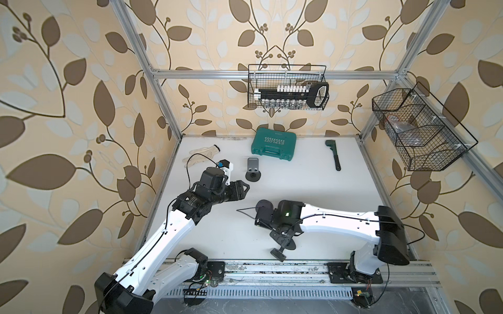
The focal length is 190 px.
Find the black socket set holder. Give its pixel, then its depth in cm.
(289, 96), 85.0 cm
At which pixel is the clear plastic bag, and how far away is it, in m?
(408, 134), 0.715 m
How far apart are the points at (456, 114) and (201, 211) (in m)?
0.88
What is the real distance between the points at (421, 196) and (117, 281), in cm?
109.5
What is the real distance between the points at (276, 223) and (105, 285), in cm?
40.4
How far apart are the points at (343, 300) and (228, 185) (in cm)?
59.2
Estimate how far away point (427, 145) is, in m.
0.75
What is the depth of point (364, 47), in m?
0.85
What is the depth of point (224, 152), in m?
1.14
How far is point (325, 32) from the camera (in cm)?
80.7
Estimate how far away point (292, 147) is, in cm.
113.6
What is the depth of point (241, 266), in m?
0.78
